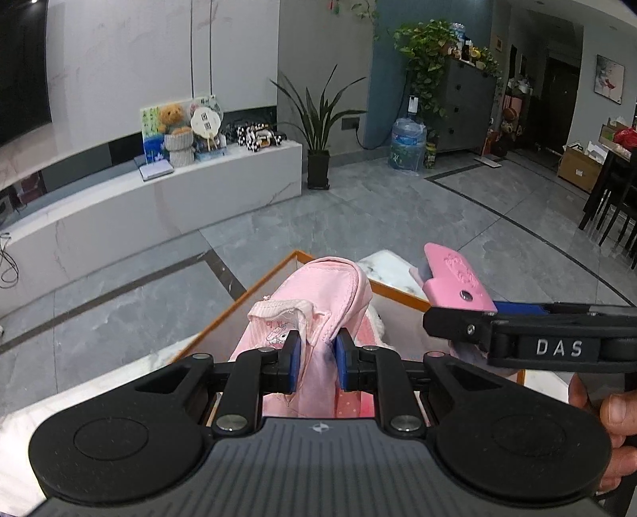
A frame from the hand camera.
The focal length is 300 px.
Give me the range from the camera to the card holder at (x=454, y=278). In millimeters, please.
178 millimeters, roughly.

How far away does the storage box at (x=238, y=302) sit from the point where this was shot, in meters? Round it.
About 0.29 meters from the camera.

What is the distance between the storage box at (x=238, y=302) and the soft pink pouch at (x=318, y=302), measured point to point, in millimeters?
I get 161 millimeters.

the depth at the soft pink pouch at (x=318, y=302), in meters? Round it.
The depth is 0.15 meters.

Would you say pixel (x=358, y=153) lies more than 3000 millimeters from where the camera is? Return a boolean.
False

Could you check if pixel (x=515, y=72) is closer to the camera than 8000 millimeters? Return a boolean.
True

